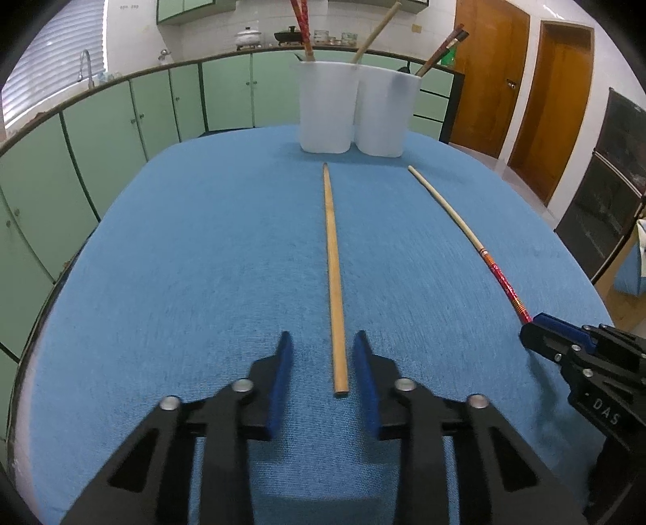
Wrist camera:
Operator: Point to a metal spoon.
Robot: I can't see the metal spoon here.
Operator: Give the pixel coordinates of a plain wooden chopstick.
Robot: (334, 278)
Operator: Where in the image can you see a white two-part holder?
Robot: (360, 110)
